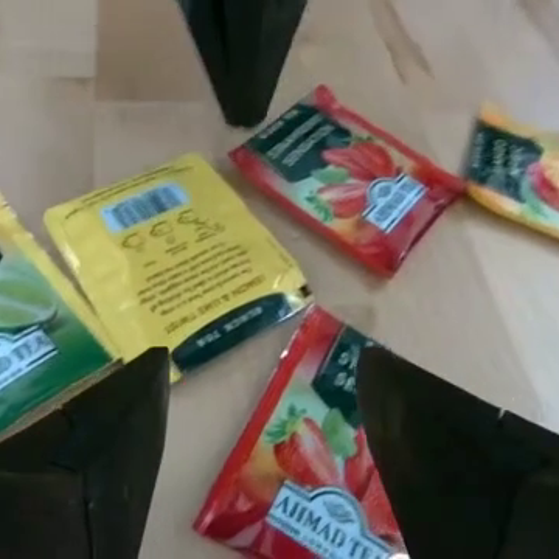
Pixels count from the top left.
Which side of the red sachet at (353, 184) needs a block so the yellow sachet at (191, 280) can't slide sideways into it, right or left, from the camera's view?
Left.
To carry something from the yellow sachet at (191, 280) over to the red sachet at (353, 184), which direction in the camera image does the arm travel, right or left?
Right.
